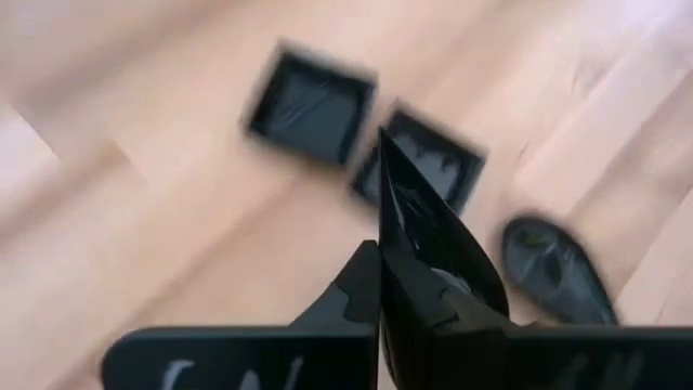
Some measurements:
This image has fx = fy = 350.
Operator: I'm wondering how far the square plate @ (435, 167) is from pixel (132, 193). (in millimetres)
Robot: 167 millimetres
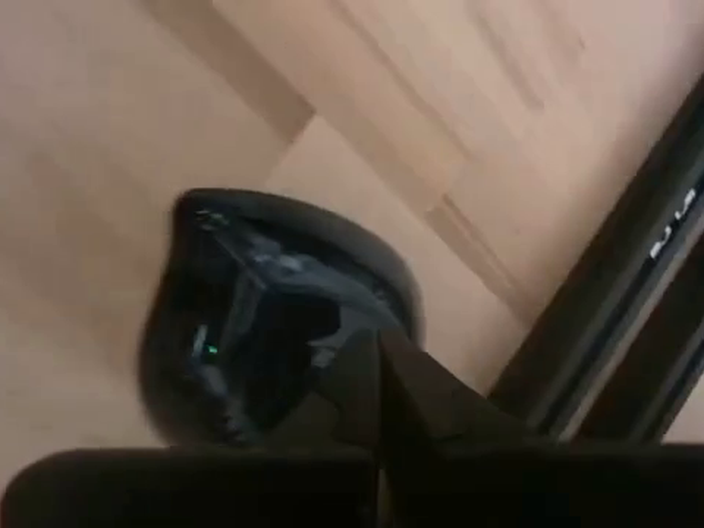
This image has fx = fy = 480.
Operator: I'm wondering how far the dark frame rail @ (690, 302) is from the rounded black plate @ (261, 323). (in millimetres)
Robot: 187 millimetres
